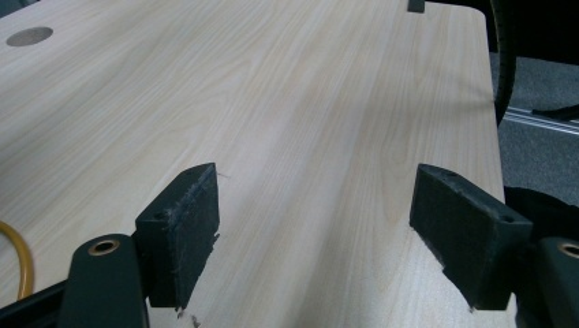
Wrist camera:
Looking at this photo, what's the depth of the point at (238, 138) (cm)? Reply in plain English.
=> In this image, the depth of the point at (238, 138) is roughly 23.9 cm.
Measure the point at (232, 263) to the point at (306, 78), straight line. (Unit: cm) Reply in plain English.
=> A string stretched from the point at (232, 263) to the point at (306, 78) would measure 19.0 cm.
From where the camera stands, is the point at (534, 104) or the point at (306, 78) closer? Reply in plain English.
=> Comparing the point at (534, 104) and the point at (306, 78), the smaller distance from the camera belongs to the point at (306, 78).
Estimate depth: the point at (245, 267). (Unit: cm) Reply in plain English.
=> From where the picture was taken, the point at (245, 267) is about 17.2 cm away.
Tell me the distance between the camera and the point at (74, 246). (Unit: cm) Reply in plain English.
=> The estimated depth of the point at (74, 246) from the camera is 18.0 cm.
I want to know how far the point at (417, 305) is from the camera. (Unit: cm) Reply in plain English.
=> Looking through the camera, the point at (417, 305) is about 15.7 cm away.
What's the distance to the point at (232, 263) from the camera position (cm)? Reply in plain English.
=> Relative to the camera, the point at (232, 263) sits at a depth of 17.3 cm.
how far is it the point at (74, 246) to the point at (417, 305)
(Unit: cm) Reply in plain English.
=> Measured point to point, the point at (74, 246) and the point at (417, 305) are 20.3 cm apart.
